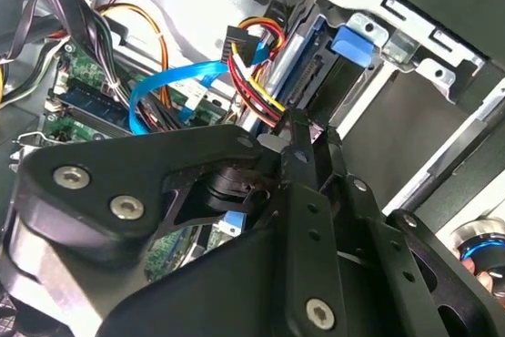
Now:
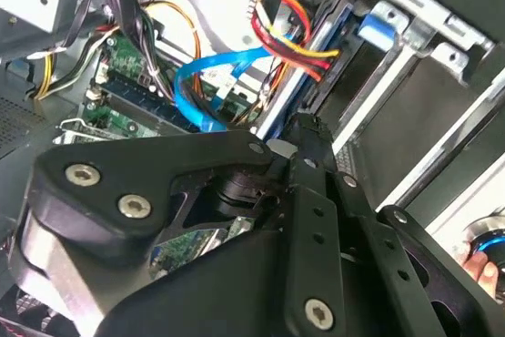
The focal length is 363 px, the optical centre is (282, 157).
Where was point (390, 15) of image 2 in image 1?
[368, 27]
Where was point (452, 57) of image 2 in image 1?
[438, 73]
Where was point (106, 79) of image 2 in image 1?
[65, 90]
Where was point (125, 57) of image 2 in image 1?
[86, 65]
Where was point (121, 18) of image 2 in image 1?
[68, 27]
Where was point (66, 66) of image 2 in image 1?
[22, 73]
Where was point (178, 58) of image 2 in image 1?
[145, 64]
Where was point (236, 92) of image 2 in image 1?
[209, 99]
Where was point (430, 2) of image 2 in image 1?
[413, 15]
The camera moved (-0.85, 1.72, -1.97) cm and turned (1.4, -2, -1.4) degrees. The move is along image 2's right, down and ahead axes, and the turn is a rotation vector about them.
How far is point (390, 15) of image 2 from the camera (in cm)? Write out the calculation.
In image 1: (368, 27)
Lens distortion: small
Without the rotation = (368, 27) rotated by (-1.4, 2, 1.4) degrees = (384, 38)
Parallax in y = 38 - 15 = 23 px
Pixels from centre = 38 - 157 = -119 px
Depth = (focal length · move down - pixels from centre · move ahead) / parallax = (363 · 1.72 - (-119) · (-1.97)) / 23 = (624.36 - 234.43) / 23 = 389.93 / 23 = 17.0 cm
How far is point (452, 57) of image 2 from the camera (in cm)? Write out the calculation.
In image 1: (438, 73)
Lens distortion: small
Without the rotation = (438, 73) rotated by (-1.4, 2, 1.4) degrees = (454, 85)
Parallax in y = 85 - 57 = 28 px
Pixels from centre = 85 - 157 = -72 px
Depth = (focal length · move down - pixels from centre · move ahead) / parallax = (363 · 1.72 - (-72) · (-1.97)) / 28 = (624.36 - 141.84) / 28 = 482.52 / 28 = 17.2 cm
